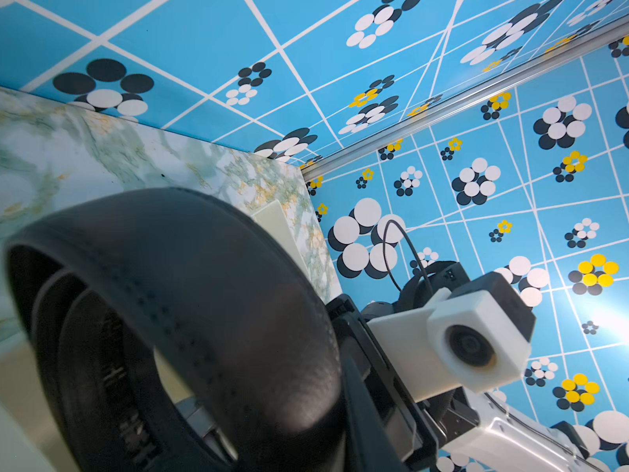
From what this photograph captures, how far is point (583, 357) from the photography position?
656 mm

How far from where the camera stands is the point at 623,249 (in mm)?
607

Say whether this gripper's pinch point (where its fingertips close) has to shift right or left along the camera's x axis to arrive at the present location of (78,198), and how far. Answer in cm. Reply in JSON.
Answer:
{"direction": "left", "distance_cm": 17.8}

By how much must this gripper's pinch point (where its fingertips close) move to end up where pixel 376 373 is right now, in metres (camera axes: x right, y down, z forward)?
(0.035, 0.025, 0.051)

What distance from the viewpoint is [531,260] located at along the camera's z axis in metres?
0.657

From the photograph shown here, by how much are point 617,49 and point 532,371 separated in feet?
2.374

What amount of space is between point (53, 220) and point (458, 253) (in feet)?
2.549

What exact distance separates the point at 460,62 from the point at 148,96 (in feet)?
1.609

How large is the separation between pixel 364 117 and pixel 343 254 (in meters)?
0.370

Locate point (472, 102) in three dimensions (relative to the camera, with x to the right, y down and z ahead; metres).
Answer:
(0.386, -0.308, 0.636)

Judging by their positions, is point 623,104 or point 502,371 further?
point 623,104

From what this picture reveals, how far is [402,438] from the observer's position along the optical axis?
0.141m

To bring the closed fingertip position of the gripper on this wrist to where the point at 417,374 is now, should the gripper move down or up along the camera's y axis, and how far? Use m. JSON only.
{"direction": "down", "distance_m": 0.026}

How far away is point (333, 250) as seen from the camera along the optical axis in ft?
2.595

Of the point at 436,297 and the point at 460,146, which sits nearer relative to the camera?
the point at 436,297

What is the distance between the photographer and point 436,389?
0.478 feet

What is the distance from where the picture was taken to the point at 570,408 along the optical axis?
680mm

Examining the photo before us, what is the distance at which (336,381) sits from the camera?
0.074 m

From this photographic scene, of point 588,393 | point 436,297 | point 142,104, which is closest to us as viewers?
point 436,297

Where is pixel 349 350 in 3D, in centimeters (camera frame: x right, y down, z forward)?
(2.0, 6.0, 15.1)

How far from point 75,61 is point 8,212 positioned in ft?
0.371

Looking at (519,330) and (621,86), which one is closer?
(519,330)

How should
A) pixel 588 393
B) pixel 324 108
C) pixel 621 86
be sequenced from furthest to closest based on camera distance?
1. pixel 588 393
2. pixel 621 86
3. pixel 324 108

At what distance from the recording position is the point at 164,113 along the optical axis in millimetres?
287

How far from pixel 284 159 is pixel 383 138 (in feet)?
0.895

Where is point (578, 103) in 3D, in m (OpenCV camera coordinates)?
(0.602, -0.284, 0.590)

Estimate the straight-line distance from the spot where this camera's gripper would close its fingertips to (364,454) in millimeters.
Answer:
40
